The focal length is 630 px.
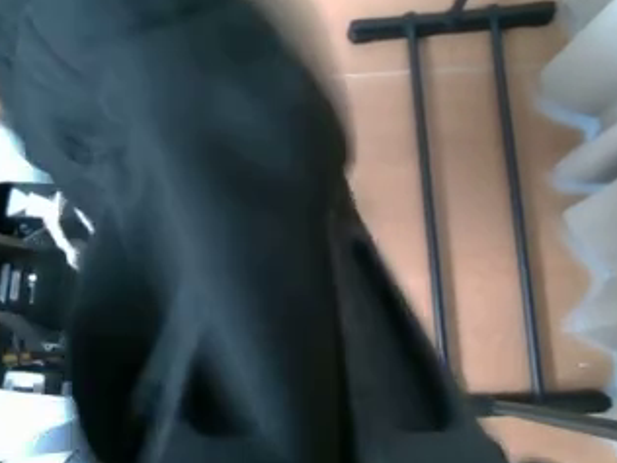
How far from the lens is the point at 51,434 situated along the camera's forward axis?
883 millimetres

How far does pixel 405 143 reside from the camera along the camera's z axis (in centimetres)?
131.0

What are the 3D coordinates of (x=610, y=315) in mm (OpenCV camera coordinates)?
(525, 148, 1151)

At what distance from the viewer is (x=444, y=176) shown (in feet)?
4.240

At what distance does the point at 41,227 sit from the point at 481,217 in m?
0.820

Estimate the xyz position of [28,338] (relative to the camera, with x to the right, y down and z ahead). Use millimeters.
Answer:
(-437, 167, 938)

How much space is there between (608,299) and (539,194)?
0.784ft

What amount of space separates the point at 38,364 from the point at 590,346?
99.7 centimetres

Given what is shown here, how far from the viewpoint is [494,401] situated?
1.174 metres

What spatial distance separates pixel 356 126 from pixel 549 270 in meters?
0.470

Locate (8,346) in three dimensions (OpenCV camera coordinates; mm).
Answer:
(-481, 184, 963)

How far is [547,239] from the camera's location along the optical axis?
1.274 metres

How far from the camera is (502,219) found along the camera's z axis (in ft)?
4.193

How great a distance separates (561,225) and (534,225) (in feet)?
0.172

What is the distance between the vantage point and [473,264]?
1256 mm

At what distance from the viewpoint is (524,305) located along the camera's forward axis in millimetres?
1243

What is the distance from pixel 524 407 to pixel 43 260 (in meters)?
0.839

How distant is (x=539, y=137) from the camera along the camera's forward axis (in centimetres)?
132.0
